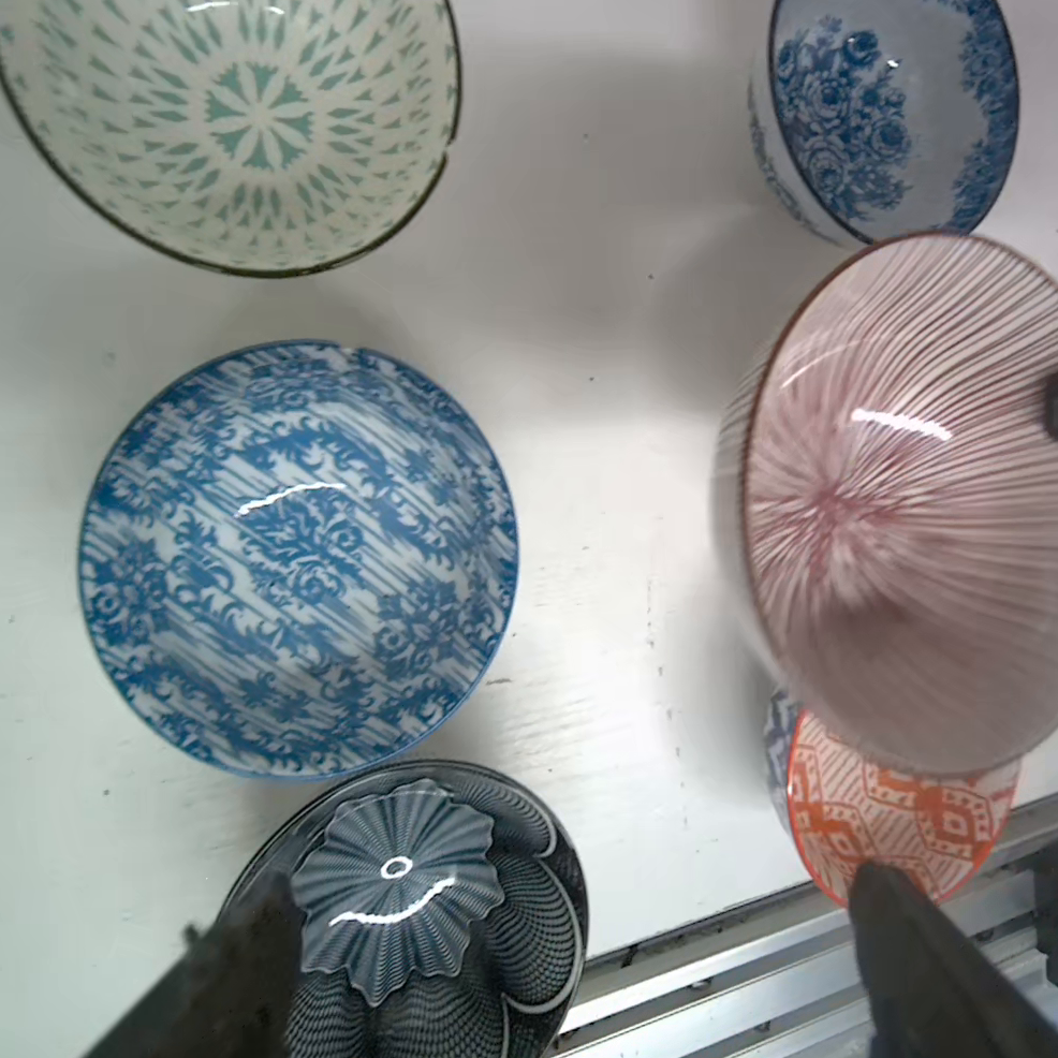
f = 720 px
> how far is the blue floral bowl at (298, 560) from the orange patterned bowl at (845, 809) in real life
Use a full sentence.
A string stretched from the orange patterned bowl at (845, 809) to the blue floral bowl at (298, 560) would measure 10.0 in.
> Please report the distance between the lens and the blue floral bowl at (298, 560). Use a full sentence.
The blue floral bowl at (298, 560) has a depth from the camera of 9.8 in.
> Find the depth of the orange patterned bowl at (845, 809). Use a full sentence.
Along the camera's viewing axis, the orange patterned bowl at (845, 809) is 12.7 in out.
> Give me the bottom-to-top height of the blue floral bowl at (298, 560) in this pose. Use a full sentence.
The blue floral bowl at (298, 560) rises 2.1 in from the table.
